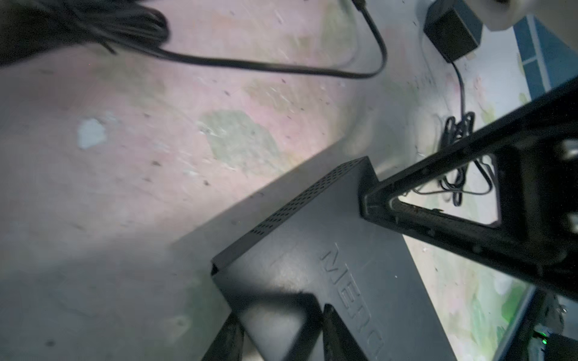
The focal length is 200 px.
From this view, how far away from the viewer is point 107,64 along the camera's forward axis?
8.9 centimetres

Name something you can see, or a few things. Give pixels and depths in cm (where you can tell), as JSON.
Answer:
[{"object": "bundled thin lead", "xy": [460, 131]}, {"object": "power adapter", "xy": [450, 31], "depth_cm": 19.5}]

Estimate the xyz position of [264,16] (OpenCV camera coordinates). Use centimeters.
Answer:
(-1.1, -10.2, 12.4)

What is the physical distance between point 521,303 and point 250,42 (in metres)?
0.404

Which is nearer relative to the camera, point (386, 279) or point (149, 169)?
point (149, 169)

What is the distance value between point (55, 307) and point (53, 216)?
3.3 centimetres

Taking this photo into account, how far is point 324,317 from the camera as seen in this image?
0.085 metres

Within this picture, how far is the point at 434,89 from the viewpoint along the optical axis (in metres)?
0.206

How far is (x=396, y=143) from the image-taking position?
0.567ft

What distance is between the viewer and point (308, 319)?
9.0 centimetres

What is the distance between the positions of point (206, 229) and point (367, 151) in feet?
0.414

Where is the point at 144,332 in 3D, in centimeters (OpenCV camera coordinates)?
(-6.0, 5.6, 8.8)

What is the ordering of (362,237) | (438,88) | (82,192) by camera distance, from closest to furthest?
(82,192) < (362,237) < (438,88)

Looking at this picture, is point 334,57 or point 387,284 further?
point 334,57

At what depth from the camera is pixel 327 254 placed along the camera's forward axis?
0.325ft

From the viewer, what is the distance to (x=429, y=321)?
0.449 feet

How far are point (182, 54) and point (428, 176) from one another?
130 millimetres

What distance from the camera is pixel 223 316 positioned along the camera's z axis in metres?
0.103
